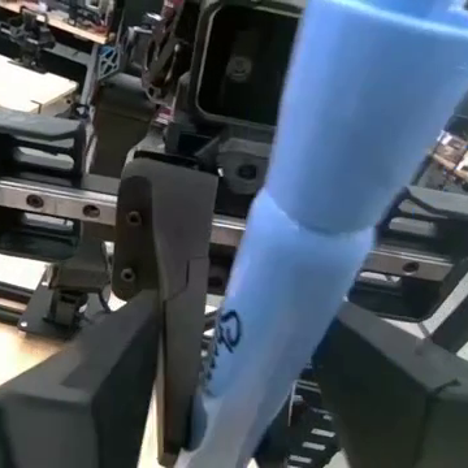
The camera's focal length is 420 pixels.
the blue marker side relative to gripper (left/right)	Right
